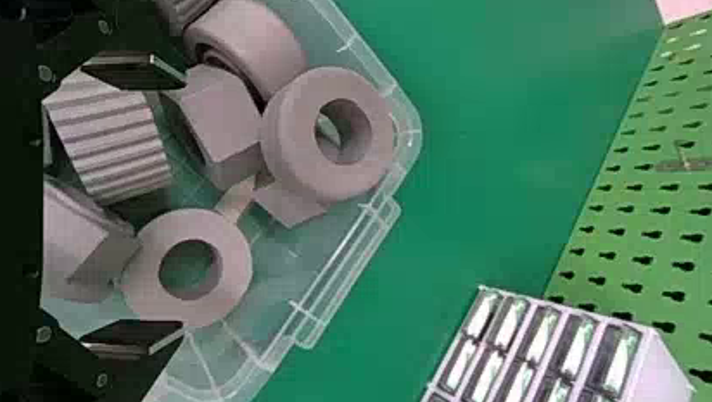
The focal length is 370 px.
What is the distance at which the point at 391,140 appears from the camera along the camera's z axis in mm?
301

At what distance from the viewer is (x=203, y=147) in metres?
0.275

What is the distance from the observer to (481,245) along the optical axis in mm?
569

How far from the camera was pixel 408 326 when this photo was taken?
49.7 centimetres

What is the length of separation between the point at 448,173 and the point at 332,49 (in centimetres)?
29.4

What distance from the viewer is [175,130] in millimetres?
314

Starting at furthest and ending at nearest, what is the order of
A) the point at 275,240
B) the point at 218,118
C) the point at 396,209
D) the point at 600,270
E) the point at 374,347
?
the point at 600,270
the point at 374,347
the point at 275,240
the point at 396,209
the point at 218,118

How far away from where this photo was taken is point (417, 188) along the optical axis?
0.505 metres

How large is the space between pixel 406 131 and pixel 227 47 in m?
0.152

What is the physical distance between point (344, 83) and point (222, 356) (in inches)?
8.82

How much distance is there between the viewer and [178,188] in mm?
343

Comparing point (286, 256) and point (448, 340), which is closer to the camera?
point (286, 256)

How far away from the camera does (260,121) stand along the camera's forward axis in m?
0.290

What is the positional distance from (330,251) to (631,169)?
685 mm

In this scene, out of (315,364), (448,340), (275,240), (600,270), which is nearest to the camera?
(275,240)

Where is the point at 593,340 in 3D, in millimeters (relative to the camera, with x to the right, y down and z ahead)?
(262, 154, 405)

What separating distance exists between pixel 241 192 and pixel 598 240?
24.10 inches

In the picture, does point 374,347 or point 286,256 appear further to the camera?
point 374,347

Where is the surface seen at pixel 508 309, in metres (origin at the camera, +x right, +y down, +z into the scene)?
(0.206, 0.147, 0.499)

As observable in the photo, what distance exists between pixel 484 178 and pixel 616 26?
1.719 ft

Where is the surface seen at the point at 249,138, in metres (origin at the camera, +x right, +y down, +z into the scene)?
(-0.081, -0.047, 0.285)

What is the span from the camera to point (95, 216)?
0.771 feet
